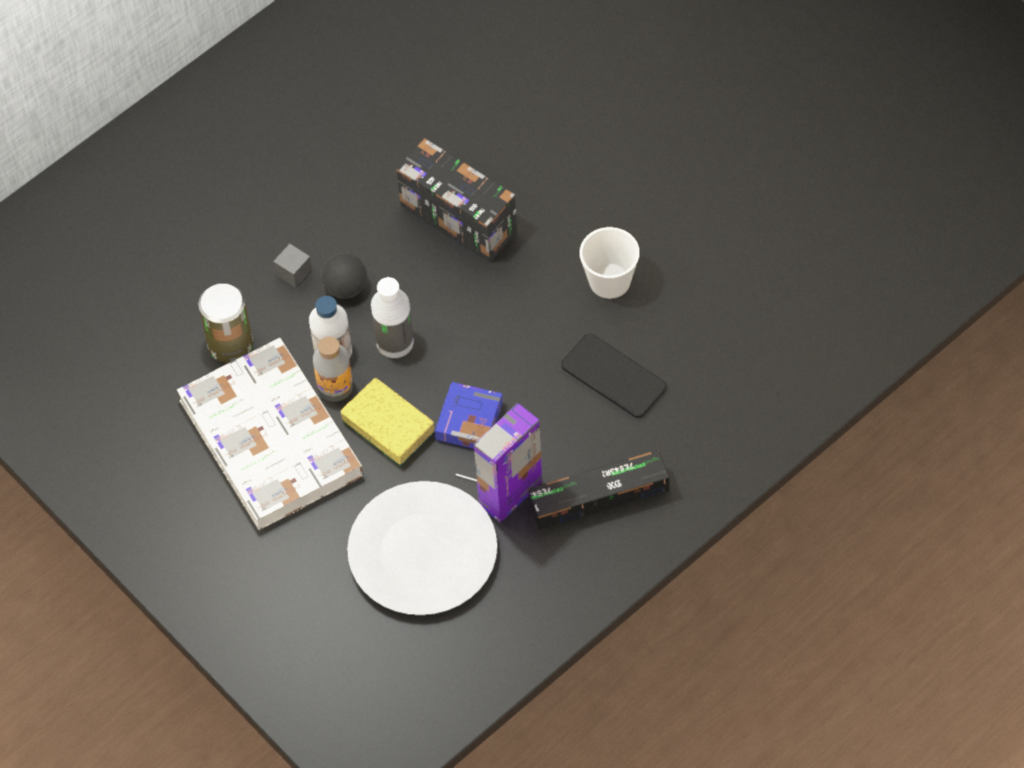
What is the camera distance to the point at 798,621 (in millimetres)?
5097

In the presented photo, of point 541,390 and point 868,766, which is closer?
point 541,390

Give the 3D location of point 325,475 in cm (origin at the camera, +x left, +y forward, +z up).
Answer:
(26.2, 453.3, -12.9)

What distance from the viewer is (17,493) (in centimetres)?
525.8

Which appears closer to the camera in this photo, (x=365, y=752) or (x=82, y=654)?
(x=365, y=752)

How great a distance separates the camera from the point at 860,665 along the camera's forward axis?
505.5 cm

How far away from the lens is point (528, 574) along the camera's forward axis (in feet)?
14.701

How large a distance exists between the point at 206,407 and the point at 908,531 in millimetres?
1233

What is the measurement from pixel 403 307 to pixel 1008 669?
1183 millimetres

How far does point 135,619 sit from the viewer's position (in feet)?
16.852

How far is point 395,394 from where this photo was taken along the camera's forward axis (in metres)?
4.595

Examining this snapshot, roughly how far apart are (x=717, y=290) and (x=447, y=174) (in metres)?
0.429

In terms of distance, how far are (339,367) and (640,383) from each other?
0.433m

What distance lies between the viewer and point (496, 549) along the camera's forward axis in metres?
4.483

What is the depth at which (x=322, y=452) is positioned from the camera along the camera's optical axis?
4552mm

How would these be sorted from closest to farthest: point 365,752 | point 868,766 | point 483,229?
point 365,752, point 483,229, point 868,766

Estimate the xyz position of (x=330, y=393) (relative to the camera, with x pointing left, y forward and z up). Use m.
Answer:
(0.260, 4.610, -0.014)
